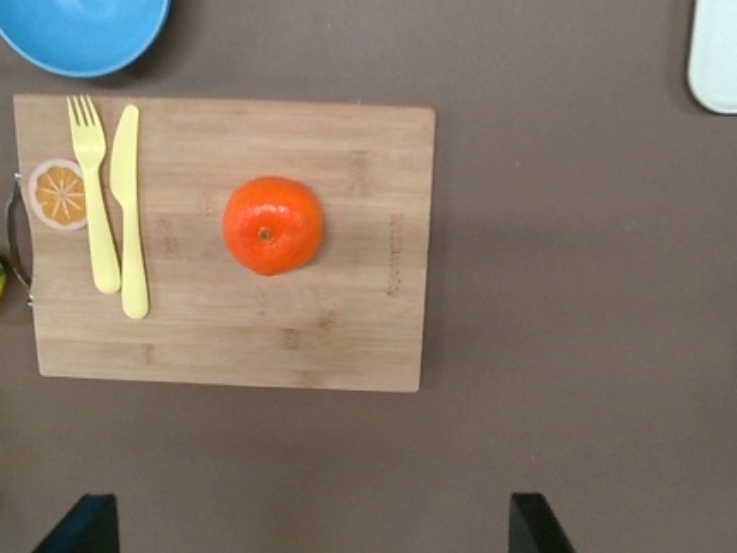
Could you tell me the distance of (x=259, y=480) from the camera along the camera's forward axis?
23.86 inches

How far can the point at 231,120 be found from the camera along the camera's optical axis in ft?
1.67

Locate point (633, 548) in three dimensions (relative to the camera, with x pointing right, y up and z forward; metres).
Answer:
(0.248, -0.255, 0.629)

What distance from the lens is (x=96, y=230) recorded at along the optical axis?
1.725ft

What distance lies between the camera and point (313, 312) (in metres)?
0.55

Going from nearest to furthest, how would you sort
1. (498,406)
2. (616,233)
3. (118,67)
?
(118,67) → (616,233) → (498,406)

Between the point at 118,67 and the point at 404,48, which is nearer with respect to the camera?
the point at 118,67

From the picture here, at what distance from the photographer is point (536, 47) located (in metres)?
0.51

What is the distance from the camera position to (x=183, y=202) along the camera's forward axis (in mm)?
526

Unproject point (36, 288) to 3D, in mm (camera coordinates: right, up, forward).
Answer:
(-275, -10, 544)

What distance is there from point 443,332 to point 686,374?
0.22 metres

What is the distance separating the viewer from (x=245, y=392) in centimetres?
58.2

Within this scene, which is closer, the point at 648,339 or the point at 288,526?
the point at 648,339

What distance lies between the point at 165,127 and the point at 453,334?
0.953 ft

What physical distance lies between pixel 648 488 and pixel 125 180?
531mm

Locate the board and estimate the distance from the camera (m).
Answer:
(320, 321), 0.553 m

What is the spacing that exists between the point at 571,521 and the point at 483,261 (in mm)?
266

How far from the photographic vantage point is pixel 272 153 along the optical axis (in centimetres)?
51.5
